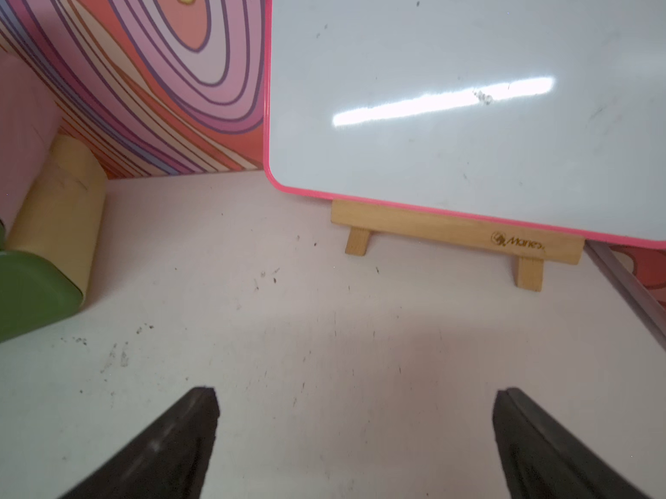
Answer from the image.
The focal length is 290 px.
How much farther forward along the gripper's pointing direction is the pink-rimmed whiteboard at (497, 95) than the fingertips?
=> 17.5 cm
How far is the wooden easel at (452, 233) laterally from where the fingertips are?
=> right: 7.3 cm
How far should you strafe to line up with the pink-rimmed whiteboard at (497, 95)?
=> right: 10.0 cm
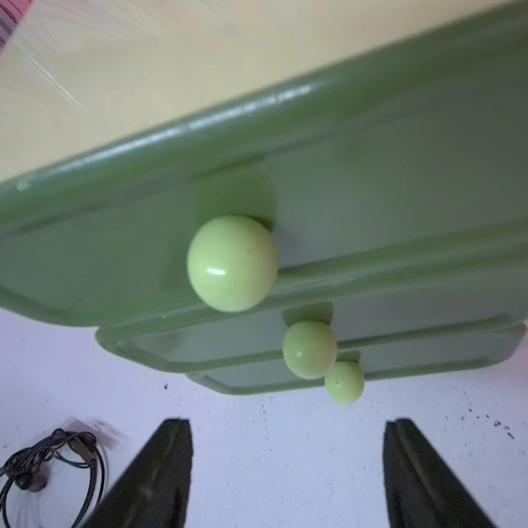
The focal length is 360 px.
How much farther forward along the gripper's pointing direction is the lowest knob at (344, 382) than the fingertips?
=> 8.7 cm
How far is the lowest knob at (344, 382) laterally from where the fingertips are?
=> right: 2.8 cm
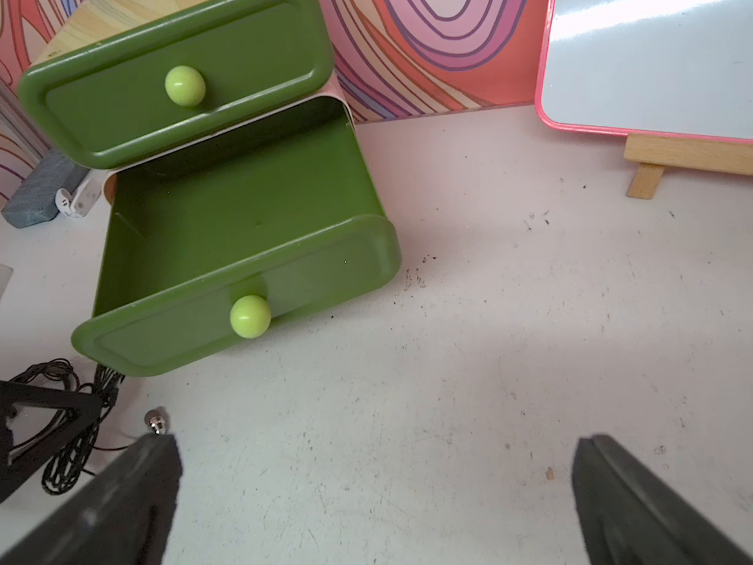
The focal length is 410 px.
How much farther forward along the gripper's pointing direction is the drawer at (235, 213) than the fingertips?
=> 26.2 cm
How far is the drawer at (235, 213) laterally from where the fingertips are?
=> left: 13.2 cm
